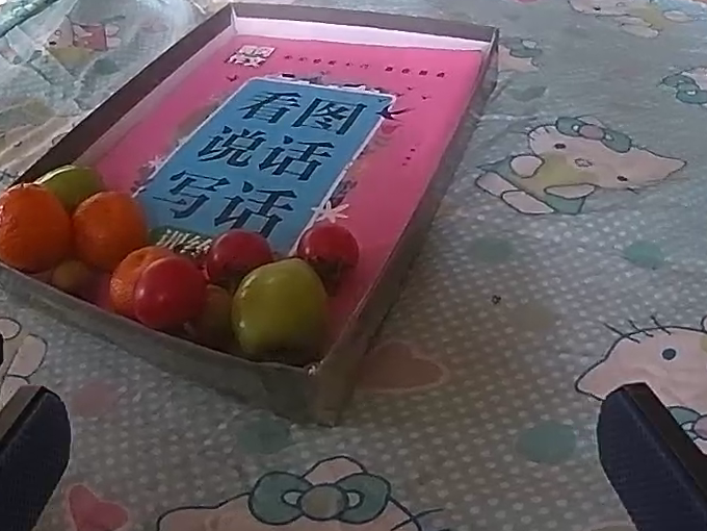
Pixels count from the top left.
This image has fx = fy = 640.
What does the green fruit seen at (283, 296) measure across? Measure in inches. 1.5 inches
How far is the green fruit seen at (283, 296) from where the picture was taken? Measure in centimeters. 24.8 centimeters
